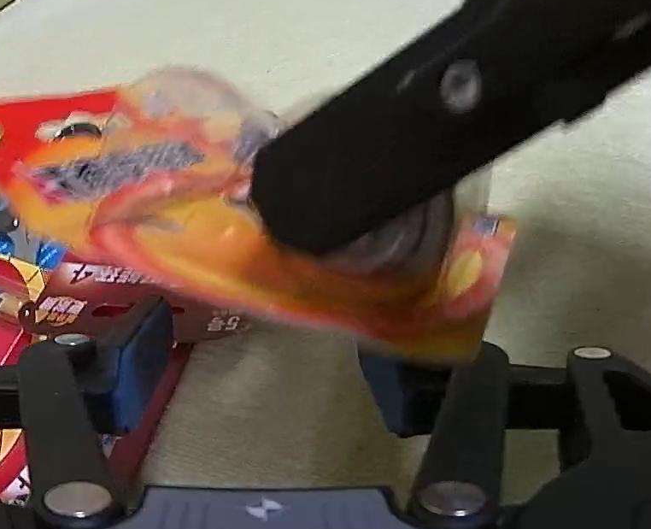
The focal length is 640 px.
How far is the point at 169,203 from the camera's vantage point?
11.9 centimetres

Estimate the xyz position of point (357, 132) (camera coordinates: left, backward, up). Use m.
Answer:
(-0.004, -0.081, 0.017)

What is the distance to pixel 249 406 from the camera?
17.3 centimetres

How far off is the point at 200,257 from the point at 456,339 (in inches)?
1.78

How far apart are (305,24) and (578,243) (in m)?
0.197

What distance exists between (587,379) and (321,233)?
4.6cm

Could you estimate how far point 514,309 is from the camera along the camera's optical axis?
7.11 inches

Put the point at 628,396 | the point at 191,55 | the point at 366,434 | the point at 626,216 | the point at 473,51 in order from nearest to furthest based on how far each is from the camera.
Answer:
the point at 473,51
the point at 628,396
the point at 366,434
the point at 626,216
the point at 191,55

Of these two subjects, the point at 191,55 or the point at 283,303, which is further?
the point at 191,55

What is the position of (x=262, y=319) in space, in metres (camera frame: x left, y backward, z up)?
(0.019, -0.191, -0.017)

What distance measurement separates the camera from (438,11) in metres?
0.307

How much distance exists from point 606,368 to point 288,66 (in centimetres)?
22.9

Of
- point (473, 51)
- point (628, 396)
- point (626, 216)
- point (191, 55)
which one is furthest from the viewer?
point (191, 55)

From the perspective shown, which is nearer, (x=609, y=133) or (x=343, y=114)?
(x=343, y=114)

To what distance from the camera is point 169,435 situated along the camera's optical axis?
0.554ft

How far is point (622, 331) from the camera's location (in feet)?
0.559

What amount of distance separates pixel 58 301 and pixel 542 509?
0.172m

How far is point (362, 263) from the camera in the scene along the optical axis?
95 millimetres

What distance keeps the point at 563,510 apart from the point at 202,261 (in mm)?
71

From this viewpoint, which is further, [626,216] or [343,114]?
[626,216]

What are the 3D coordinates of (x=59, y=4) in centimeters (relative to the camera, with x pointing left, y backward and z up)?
(20.3, -42.5, 19.6)

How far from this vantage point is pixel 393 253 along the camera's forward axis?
0.094 m

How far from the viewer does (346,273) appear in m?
0.098
